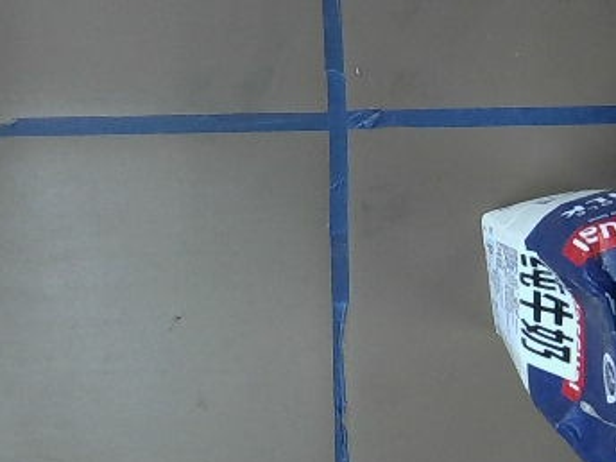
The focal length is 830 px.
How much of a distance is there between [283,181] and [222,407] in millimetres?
137

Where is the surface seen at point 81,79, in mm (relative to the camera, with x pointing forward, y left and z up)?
(462, 121, 81)

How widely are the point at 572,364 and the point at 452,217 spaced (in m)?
0.15

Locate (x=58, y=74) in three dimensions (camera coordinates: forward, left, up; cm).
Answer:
(46.3, 13.3, 8.4)

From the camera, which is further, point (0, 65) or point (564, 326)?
point (0, 65)

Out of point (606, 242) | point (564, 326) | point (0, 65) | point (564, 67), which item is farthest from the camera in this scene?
point (0, 65)

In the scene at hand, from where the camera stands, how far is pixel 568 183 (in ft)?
1.46

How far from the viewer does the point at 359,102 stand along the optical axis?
0.45 m

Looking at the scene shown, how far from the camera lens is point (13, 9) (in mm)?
459

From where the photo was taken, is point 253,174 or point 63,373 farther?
point 63,373

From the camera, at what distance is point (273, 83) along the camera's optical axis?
452 millimetres

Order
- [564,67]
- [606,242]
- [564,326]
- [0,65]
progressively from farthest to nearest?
[0,65] → [564,67] → [564,326] → [606,242]

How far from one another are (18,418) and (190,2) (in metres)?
0.26

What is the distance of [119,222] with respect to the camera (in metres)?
0.47

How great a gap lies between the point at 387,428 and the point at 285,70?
212 millimetres

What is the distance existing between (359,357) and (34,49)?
24.3 centimetres

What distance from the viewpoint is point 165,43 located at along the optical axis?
45.4cm

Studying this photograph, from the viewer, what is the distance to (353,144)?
0.45m

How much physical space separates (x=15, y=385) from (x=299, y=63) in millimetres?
247

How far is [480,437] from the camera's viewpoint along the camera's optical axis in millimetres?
474

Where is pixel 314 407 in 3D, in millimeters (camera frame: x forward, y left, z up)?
(481, -4, -103)

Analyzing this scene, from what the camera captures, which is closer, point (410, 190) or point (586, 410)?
point (586, 410)

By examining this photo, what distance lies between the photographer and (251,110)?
1.495 ft
